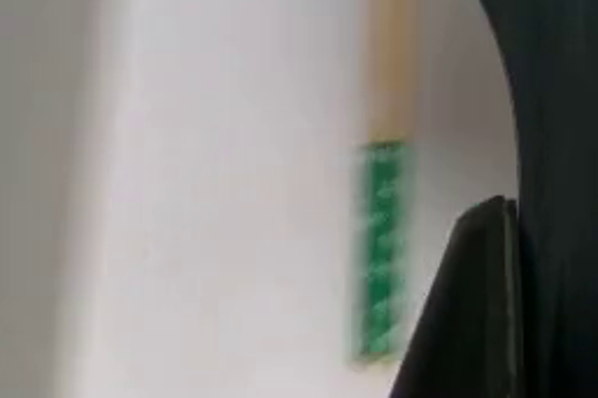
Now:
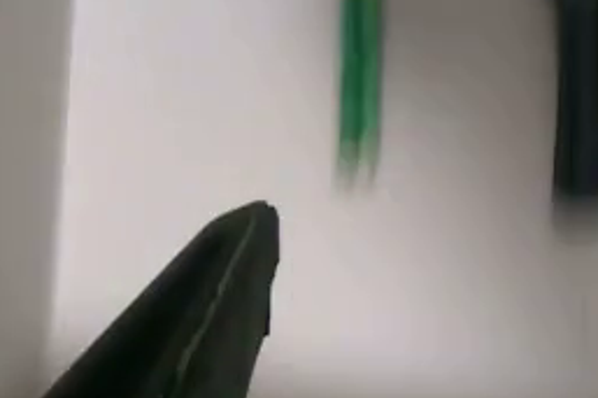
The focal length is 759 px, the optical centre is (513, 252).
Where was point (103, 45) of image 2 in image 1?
[124, 215]
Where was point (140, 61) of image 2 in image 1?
[161, 232]
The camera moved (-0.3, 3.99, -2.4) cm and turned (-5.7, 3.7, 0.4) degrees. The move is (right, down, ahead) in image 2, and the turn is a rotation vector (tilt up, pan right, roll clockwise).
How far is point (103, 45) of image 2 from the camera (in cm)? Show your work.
Same point in image 1: (124, 215)
Lens distortion: small
With the camera's turn undone = (124, 215) rotated by (5.7, -3.7, -0.4) degrees = (55, 139)
Disparity in y = 139 - 45 = 94 px
Pixels from centre = 139 - 252 = -113 px
Depth = (focal length * move down - pixels from centre * move ahead) / disparity = (759 * 3.99 - (-113) * (-2.4)) / 94 = (3028.41 - 271.2) / 94 = 2757.21 / 94 = 29.3 cm
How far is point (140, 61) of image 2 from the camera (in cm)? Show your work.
Same point in image 1: (161, 232)
Lens distortion: small
With the camera's turn undone = (161, 232) rotated by (5.7, -3.7, -0.4) degrees = (96, 157)
Disparity in y = 157 - 61 = 96 px
Pixels from centre = 157 - 252 = -95 px
Depth = (focal length * move down - pixels from centre * move ahead) / disparity = (759 * 3.99 - (-95) * (-2.4)) / 96 = (3028.41 - 228) / 96 = 2800.41 / 96 = 29.2 cm
